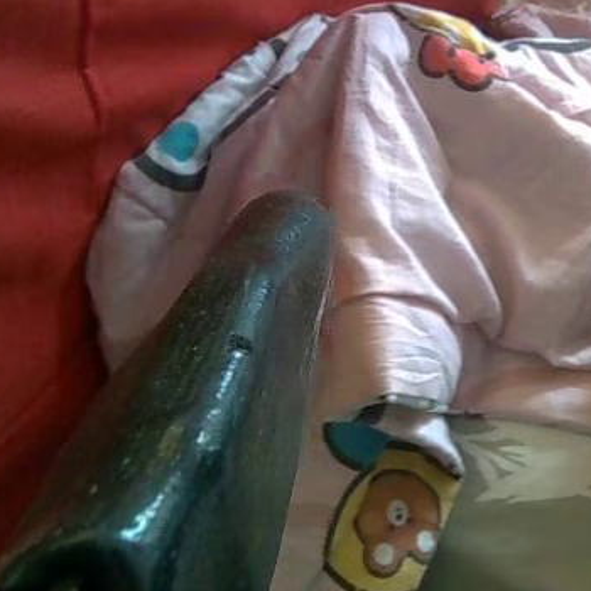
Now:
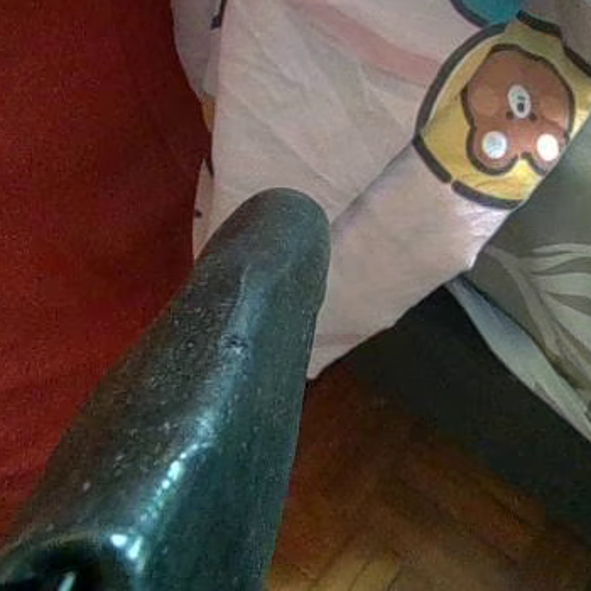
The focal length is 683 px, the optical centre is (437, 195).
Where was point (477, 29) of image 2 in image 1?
[356, 472]
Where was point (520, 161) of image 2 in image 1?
[407, 559]
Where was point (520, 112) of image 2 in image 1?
[399, 521]
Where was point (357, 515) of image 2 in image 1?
out of view
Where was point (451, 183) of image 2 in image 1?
out of view
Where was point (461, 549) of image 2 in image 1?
out of view
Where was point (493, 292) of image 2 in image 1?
out of view
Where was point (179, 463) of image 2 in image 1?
on the gripper
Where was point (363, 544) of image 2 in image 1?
out of view
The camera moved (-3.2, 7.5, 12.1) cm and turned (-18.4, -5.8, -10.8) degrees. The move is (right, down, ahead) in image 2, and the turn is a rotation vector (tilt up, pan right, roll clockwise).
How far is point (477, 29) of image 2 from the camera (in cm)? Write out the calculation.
Same point in image 1: (356, 472)
Lens distortion: small
Without the rotation = (356, 472) rotated by (18.4, 5.8, 10.8) degrees = (402, 227)
Disparity in y = 227 − 29 = 198 px
Pixels from centre = 227 − 195 = 32 px
Depth = (focal length × move down − pixels from centre × move ahead) / disparity = (683 × 7.5 − 32 × 12.1) / 198 = (5122.5 − 387.2) / 198 = 4735.3 / 198 = 23.9 cm
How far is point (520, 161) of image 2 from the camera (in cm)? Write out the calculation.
Same point in image 1: (407, 559)
Lens distortion: small
Without the rotation = (407, 559) rotated by (18.4, 5.8, 10.8) degrees = (435, 307)
Disparity in y = 307 − 161 = 146 px
Pixels from centre = 307 − 195 = 112 px
Depth = (focal length × move down − pixels from centre × move ahead) / disparity = (683 × 7.5 − 112 × 12.1) / 146 = (5122.5 − 1355.2) / 146 = 3767.3 / 146 = 25.8 cm
